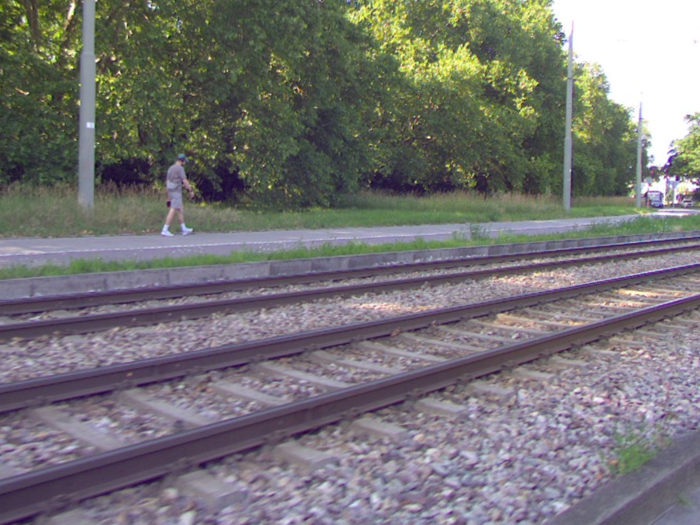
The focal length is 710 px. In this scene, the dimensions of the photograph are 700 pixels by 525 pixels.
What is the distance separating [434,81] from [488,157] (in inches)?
331

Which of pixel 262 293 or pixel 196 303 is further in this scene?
pixel 262 293

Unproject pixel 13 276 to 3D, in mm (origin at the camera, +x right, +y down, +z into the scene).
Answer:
(-4046, 187, 8138)

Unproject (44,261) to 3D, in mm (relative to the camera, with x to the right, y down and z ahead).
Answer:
(-3990, 12, 8877)

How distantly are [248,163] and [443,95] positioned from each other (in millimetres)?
28174

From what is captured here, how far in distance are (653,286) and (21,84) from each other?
1903 centimetres

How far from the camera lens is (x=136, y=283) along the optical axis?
9.27 m

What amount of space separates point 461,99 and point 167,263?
1764 inches

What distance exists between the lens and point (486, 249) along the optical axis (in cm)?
1648

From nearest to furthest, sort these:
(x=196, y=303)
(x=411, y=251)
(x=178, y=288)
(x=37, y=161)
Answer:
(x=196, y=303)
(x=178, y=288)
(x=411, y=251)
(x=37, y=161)

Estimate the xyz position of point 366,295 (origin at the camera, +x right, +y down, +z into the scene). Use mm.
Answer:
(194, 396, 9242)

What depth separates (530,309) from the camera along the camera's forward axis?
9.09 meters

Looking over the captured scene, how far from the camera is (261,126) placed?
85.0 feet

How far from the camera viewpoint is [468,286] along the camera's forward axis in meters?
10.6

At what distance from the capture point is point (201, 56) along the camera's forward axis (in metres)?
22.7

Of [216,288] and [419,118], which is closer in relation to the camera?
[216,288]

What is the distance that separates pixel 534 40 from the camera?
58.8m

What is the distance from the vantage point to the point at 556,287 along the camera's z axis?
36.3ft

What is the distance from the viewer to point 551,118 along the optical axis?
214 feet

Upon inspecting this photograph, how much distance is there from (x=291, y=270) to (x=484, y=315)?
152 inches

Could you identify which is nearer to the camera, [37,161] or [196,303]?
[196,303]

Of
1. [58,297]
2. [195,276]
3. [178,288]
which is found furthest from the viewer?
[195,276]

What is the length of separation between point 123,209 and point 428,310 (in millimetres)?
9088
